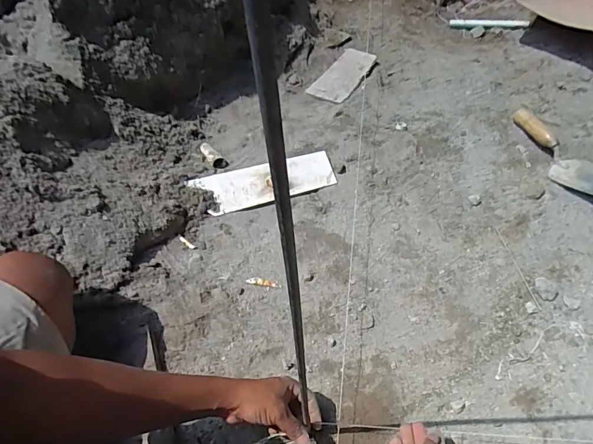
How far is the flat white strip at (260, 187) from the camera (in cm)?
86.2
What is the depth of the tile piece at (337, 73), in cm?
110.4
